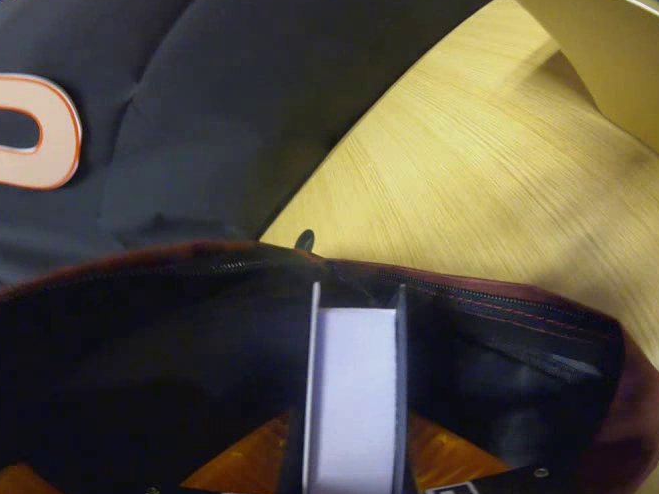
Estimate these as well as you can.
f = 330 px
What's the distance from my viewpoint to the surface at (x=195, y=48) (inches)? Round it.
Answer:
Approx. 11 inches
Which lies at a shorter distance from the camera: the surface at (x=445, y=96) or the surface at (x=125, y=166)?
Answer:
The surface at (x=445, y=96)
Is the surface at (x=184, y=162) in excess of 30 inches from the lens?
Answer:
No
